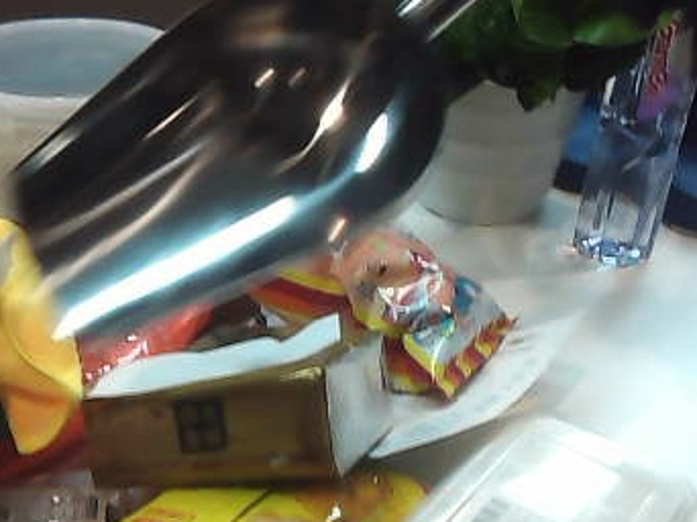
What's the end-to-end length of the box located at <261, 408>, in m?

It comes to about 0.154 metres.

How wide is the box located at <261, 408>, so I know how far to open the claw, in m?

Best guess: 0.065 metres.

Tell me the distance from the viewpoint to the box located at <261, 408>. Measure in m.

Around 0.438 metres.

distance from camera to the scoop located at <276, 127>, in m?

That's 0.329 metres.

